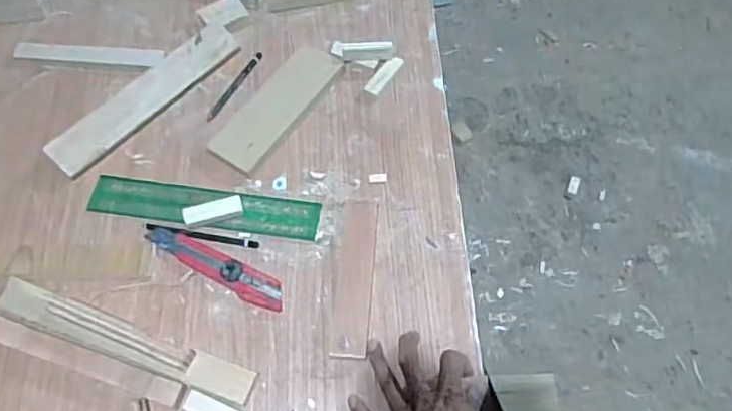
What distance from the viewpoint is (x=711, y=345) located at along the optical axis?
1.38 m

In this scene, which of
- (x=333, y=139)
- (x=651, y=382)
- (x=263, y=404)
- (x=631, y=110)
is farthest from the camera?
(x=631, y=110)

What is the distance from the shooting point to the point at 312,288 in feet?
2.12

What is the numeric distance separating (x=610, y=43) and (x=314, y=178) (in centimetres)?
141.3

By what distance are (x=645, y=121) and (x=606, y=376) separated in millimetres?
719

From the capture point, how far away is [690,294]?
143.0 centimetres

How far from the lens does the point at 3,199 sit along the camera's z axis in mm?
689

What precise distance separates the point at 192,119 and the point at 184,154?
49mm

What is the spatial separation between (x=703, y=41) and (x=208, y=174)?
1.67 metres

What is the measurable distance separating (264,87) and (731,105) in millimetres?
1480

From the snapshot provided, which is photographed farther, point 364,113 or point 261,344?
point 364,113

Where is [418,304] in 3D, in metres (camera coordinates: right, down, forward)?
(0.054, 0.102, 0.641)

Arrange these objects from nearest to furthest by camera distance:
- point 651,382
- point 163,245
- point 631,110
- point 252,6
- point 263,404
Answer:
1. point 263,404
2. point 163,245
3. point 252,6
4. point 651,382
5. point 631,110

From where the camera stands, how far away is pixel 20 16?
80.1 centimetres

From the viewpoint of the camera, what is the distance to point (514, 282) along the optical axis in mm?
1438

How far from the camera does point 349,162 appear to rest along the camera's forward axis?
0.72m

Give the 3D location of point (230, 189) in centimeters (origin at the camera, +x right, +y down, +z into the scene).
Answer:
(-15.1, -1.8, 69.5)

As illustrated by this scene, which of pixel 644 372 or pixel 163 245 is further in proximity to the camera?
pixel 644 372

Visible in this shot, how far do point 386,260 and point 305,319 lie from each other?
4.10 inches

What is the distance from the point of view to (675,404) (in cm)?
131.7

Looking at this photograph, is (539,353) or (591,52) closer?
(539,353)

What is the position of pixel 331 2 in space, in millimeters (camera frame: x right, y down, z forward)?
(-47, -276, 833)

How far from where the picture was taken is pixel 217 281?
25.31 inches
